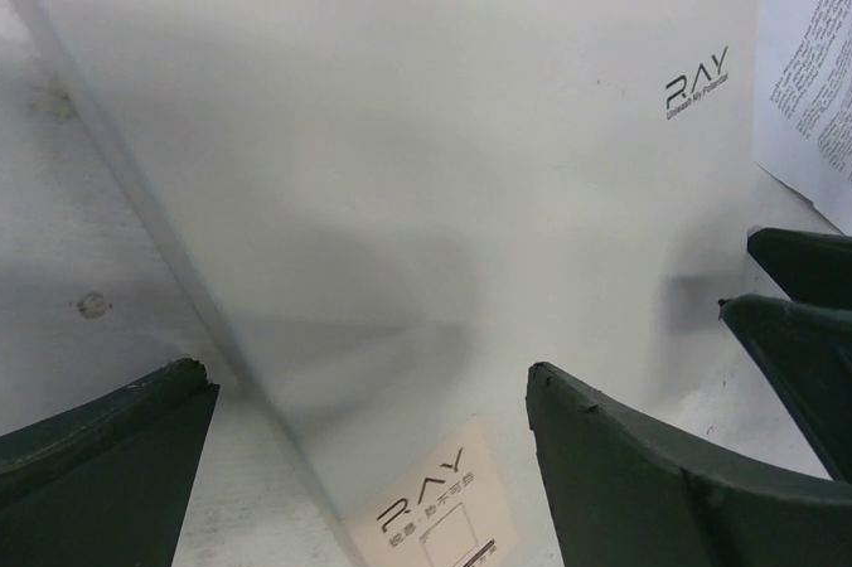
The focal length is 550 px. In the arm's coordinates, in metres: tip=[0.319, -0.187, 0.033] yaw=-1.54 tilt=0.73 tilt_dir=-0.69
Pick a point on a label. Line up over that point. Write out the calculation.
Label: pixel (431, 532)
Going straight down, the gripper lands at: (348, 357)
Offset right in the image: about 0.030 m
Offset up in the image: about -0.075 m
Image right, in the arm's axes = (cos(yaw), sin(yaw)) = (cos(-1.54), sin(-1.54)) = (0.031, -1.000)
Image up, in the arm's axes = (-sin(yaw), cos(yaw)) = (1.000, 0.031)
Move = offset right * image right + offset up * image up = 0.030 * (0.031, -1.000) + (-0.075) * (1.000, 0.031) = (-0.074, -0.032) m
Goal = tip + move = (0.319, -0.187) + (-0.074, -0.032) = (0.245, -0.219) m
Distance to move = sqrt((-0.074)^2 + (-0.032)^2) = 0.081 m
Lined up to begin with (within 0.02 m)? 0.081 >= 0.02, so no
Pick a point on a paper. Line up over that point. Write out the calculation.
Paper: pixel (836, 100)
Going straight down, the gripper lands at: (348, 357)
Offset right in the image: about 0.274 m
Offset up in the image: about 0.073 m
Image right, in the arm's axes = (cos(yaw), sin(yaw)) = (cos(-1.54), sin(-1.54)) = (0.031, -1.000)
Image up, in the arm's axes = (-sin(yaw), cos(yaw)) = (1.000, 0.031)
Move = offset right * image right + offset up * image up = 0.274 * (0.031, -1.000) + 0.073 * (1.000, 0.031) = (0.081, -0.272) m
Goal = tip + move = (0.319, -0.187) + (0.081, -0.272) = (0.400, -0.459) m
Distance to move = sqrt(0.081^2 + (-0.272)^2) = 0.284 m
Lined up to begin with (within 0.02 m)? 0.284 >= 0.02, so no
